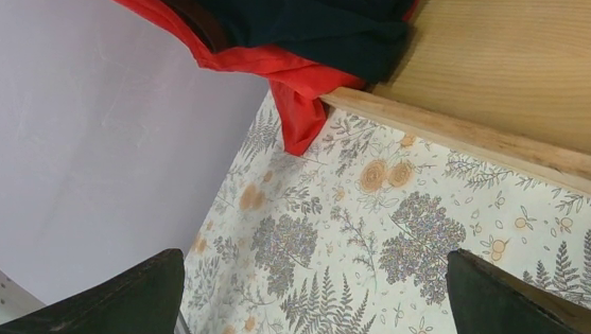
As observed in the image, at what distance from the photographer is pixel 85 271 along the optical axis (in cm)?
81.0

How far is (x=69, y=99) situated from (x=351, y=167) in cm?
47.6

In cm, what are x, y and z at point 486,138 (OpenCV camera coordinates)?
(13.9, -2.1, 32.9)

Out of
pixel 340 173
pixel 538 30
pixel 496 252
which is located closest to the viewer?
pixel 496 252

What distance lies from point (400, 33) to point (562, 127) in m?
0.221

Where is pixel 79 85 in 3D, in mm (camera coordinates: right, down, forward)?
(-336, -126, 741)

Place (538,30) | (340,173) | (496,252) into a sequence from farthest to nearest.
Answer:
(340,173) → (538,30) → (496,252)

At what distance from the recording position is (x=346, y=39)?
18.99 inches

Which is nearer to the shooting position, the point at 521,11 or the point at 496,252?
the point at 496,252

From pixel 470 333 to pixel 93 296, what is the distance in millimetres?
95

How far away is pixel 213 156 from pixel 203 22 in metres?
0.413

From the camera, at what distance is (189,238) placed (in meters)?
0.873

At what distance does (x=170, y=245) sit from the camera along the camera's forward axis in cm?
86.2

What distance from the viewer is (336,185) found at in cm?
54.4

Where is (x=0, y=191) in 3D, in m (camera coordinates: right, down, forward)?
(-0.456, 0.039, 0.728)

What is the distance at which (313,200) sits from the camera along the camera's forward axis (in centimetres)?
57.2

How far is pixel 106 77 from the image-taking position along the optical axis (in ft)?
2.474

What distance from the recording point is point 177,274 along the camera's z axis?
0.142 m

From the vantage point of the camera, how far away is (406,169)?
1.509 feet

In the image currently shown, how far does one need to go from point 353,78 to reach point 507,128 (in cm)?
19.6

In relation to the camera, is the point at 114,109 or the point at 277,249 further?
the point at 114,109

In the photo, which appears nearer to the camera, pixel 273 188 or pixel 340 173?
pixel 340 173
